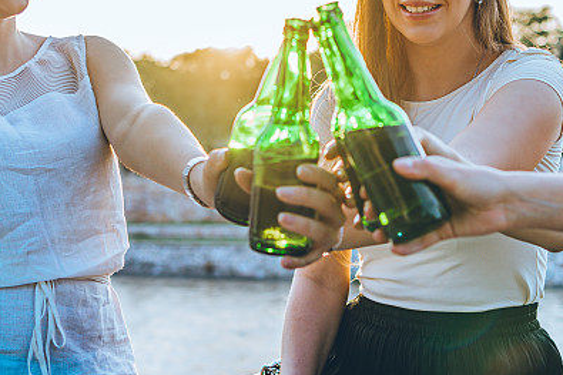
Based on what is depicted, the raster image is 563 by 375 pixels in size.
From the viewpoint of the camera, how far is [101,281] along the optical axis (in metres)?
2.58

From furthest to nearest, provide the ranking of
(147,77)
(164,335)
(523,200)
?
(147,77) → (164,335) → (523,200)

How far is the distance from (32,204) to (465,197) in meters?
1.27

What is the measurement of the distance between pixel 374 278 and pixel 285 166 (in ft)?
3.46

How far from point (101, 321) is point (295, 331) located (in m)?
0.56

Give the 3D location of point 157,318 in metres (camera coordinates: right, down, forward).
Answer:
(-2.41, 2.57, 18.65)

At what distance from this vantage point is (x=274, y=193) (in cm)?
170

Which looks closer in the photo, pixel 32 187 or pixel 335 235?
pixel 335 235

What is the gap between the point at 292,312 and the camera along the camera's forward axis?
9.13 ft

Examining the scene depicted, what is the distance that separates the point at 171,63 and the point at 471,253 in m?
59.4

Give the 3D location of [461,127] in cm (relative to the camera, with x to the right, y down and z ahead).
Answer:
(52, -17, 270)

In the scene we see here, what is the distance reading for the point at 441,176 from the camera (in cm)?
155

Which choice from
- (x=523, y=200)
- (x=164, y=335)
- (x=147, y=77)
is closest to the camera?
(x=523, y=200)

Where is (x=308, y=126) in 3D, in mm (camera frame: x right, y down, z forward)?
(53, -118, 1808)

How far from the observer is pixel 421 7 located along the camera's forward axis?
268 centimetres

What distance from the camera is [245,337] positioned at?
15.9 meters

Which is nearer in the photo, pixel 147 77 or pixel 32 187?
pixel 32 187

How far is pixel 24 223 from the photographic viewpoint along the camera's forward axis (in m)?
2.42

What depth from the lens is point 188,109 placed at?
5666 cm

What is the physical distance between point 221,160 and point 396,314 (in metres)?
0.83

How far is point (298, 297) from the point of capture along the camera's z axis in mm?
2783

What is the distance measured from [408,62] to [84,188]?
107 cm

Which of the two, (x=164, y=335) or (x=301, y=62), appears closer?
(x=301, y=62)
